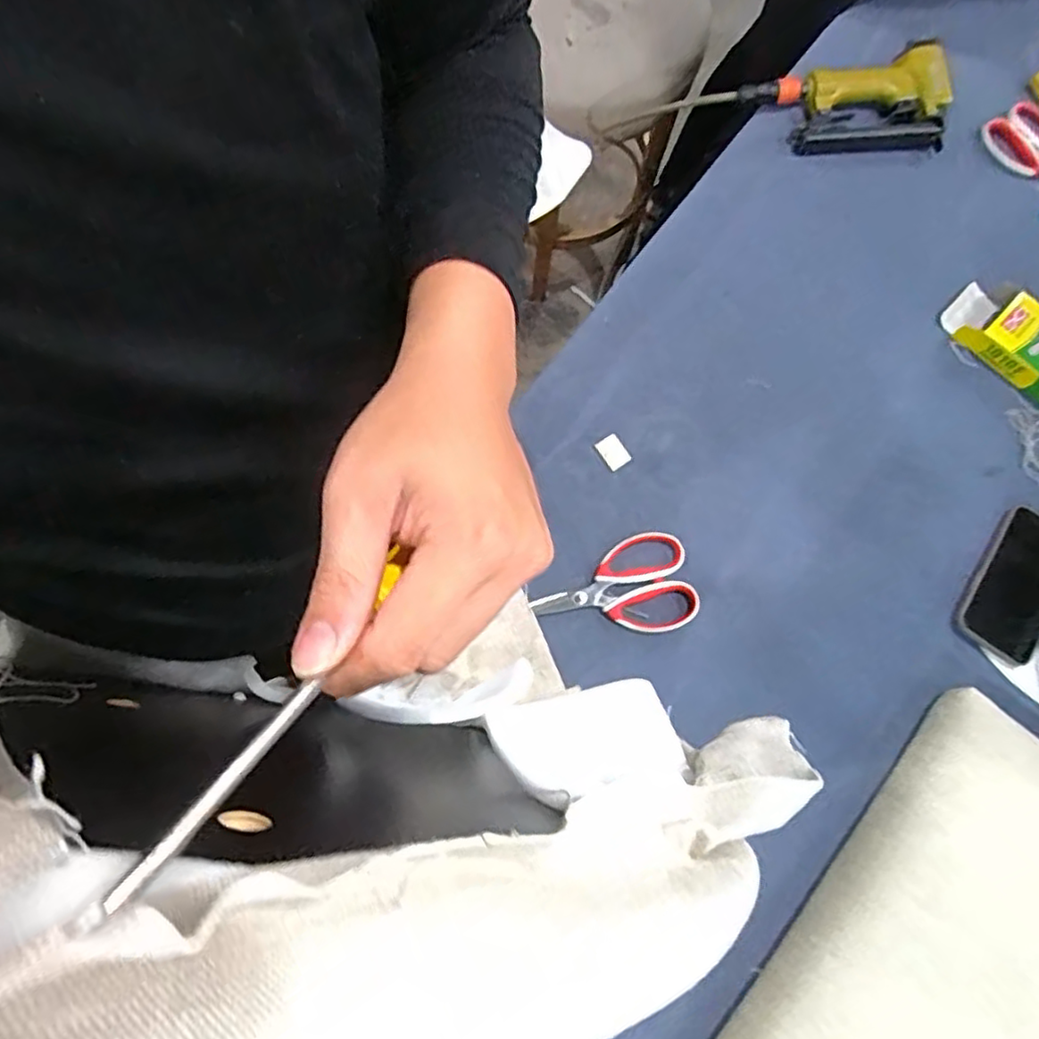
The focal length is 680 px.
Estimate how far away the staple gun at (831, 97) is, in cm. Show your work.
Edges: (740, 100), (943, 47)
Actual size ≈ 26.4 cm
Size in the image = sqrt((943 - 740)^2 + (100 - 47)^2) = 210 px
Distance = focal length * actual size / size in the image = 680 * 26.4 / 210 = 85.5 cm
